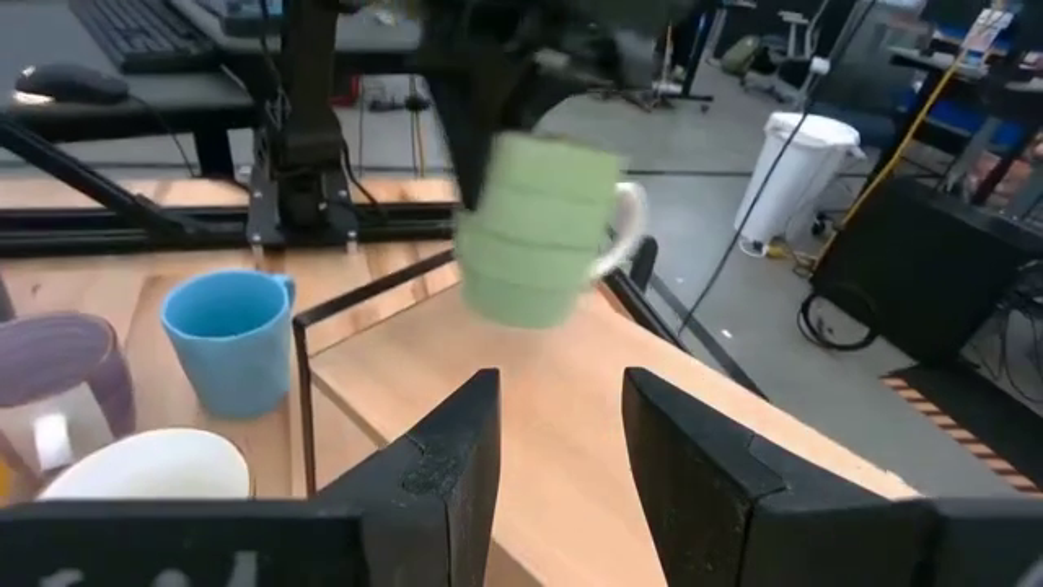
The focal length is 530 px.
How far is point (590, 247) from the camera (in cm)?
29.8
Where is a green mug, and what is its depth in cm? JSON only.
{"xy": [533, 233], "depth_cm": 28.0}
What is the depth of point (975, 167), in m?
3.26
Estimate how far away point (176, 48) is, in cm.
87.7
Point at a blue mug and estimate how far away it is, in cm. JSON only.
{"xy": [230, 307], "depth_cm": 44.6}
